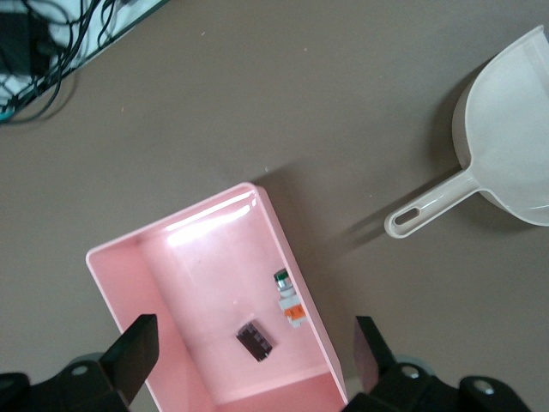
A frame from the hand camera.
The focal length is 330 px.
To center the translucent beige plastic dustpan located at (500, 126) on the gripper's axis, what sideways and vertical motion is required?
right by 11.8 inches, up by 5.8 inches
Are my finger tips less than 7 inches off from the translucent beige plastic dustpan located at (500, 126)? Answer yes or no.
no
